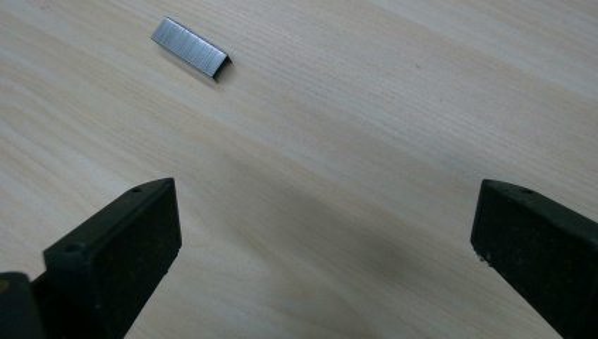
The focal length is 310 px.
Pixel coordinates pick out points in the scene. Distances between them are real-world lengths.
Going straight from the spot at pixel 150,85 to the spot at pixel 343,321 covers 14 cm.
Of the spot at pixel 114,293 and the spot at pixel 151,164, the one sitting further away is the spot at pixel 151,164.
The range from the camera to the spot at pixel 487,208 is 9 cm.
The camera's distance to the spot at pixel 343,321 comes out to 12 cm.
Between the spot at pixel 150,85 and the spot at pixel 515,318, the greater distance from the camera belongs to the spot at pixel 150,85.
